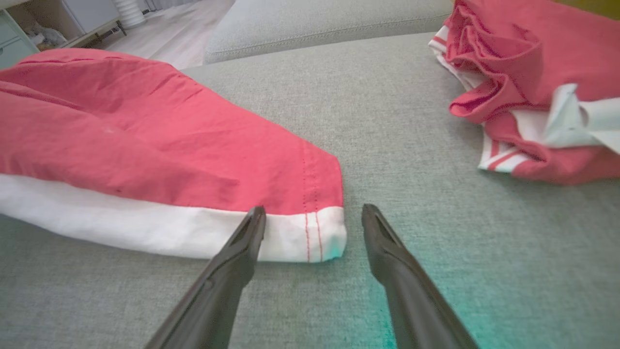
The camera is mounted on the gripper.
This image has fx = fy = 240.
Question: For this image, determine the depth of point [416, 200]. Give it in inches. Roughly is fine.
Answer: 5 in.

Question: What is the distance between the camera and the garment located at [300, 203]? Give it in inches. Roughly is fine.
Answer: 5 in.

Question: How far is point [436, 293] located from point [165, 226]? Give it in inches. Roughly is fine.
Answer: 5 in.

Question: How much distance separates the camera from point [126, 39]? Give it in inches. Roughly is fine.
Answer: 84 in.

